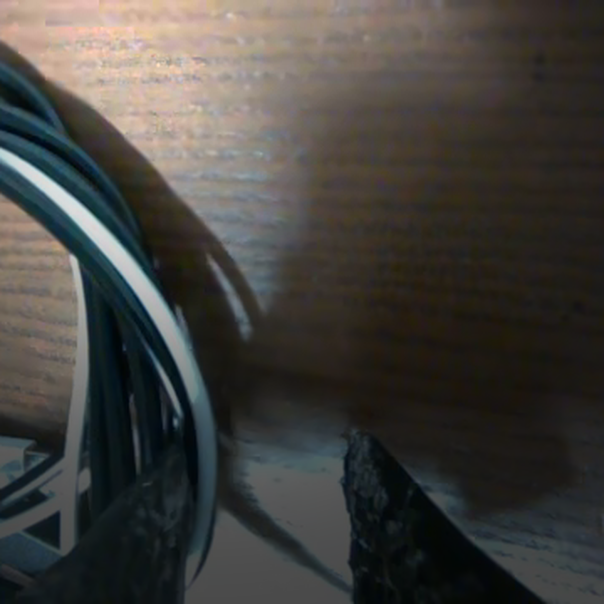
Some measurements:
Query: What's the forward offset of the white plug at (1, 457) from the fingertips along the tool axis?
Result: Approx. 2.6 cm.
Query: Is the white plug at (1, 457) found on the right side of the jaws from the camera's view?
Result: No
